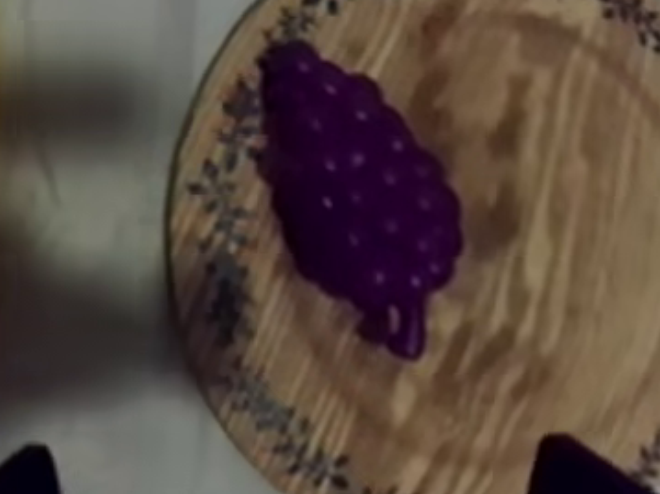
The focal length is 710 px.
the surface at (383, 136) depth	317 millimeters.
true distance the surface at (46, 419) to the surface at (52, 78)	164 millimeters.
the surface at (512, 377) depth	340 millimeters.
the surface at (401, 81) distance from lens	328 millimeters.
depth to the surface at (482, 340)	337 millimeters.
